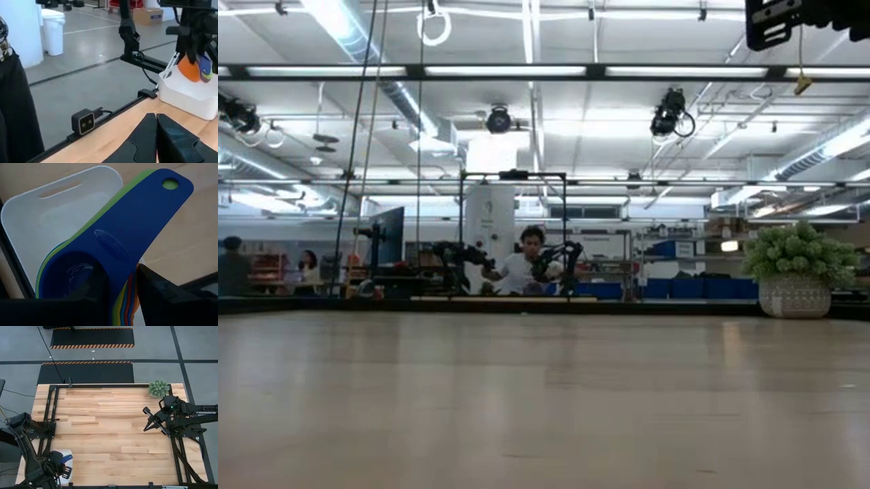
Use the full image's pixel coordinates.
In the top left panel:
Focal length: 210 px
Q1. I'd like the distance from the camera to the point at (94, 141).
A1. roughly 1.6 feet

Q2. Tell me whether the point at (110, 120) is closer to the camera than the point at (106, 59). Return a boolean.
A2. true

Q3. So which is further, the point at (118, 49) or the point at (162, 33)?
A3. the point at (162, 33)

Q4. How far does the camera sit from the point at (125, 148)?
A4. roughly 0.2 feet

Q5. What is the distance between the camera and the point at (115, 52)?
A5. roughly 11.6 feet

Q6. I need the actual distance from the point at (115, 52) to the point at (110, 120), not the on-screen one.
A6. roughly 10.0 feet

